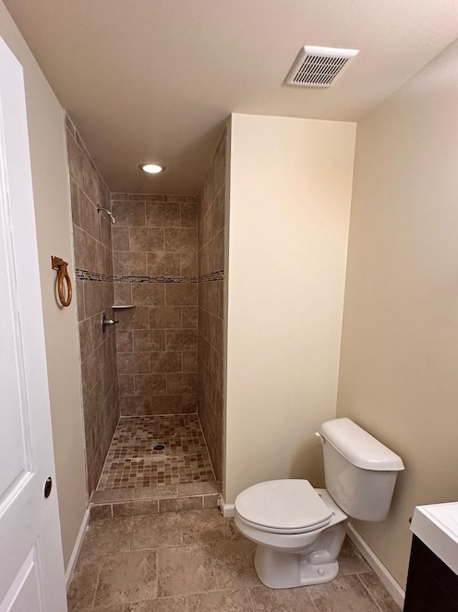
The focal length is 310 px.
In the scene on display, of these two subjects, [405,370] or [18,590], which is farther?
[405,370]

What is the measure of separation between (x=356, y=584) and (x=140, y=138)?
8.95ft

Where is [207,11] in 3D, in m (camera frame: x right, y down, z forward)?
(-0.08, -0.94, 1.12)

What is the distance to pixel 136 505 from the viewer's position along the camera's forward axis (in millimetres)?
1889

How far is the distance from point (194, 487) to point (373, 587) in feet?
3.70

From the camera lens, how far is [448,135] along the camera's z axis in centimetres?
134

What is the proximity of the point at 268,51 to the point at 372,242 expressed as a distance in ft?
3.18

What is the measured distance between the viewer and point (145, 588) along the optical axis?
1390 millimetres

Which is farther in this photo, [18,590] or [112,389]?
[112,389]

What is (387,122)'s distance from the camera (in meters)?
1.67

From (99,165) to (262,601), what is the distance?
2907 mm

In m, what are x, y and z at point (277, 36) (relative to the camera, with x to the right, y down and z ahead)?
(0.16, -0.94, 1.24)

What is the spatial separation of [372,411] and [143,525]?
1533mm

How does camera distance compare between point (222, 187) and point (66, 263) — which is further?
point (222, 187)

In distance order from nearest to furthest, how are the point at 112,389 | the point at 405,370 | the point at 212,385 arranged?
the point at 405,370, the point at 212,385, the point at 112,389

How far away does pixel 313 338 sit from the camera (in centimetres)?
195

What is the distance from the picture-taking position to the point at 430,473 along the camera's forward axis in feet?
4.25

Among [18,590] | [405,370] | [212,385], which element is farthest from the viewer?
[212,385]

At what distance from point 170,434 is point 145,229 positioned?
2.05m

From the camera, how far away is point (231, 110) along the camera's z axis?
5.70 feet

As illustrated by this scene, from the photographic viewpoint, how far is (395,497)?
4.84 feet

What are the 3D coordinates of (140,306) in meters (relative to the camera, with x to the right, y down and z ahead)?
(-0.94, 0.03, 3.26)

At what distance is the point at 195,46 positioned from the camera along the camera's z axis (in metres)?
1.26
